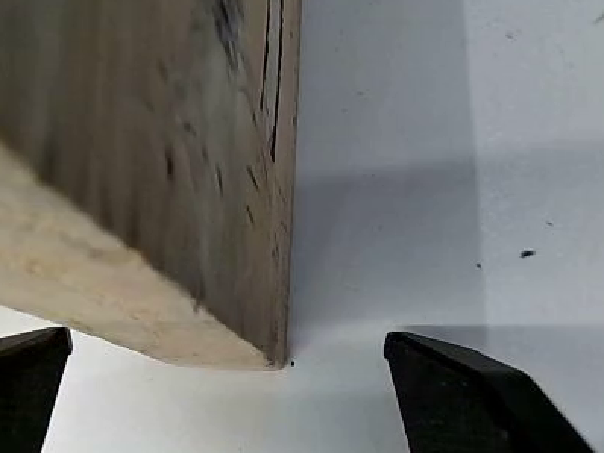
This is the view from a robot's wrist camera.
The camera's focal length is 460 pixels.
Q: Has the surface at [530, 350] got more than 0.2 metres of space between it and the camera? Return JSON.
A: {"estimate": false}
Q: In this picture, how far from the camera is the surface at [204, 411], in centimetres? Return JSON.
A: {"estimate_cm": 10.8}
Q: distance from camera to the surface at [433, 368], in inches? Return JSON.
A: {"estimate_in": 3.1}
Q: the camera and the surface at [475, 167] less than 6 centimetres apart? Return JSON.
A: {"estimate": false}
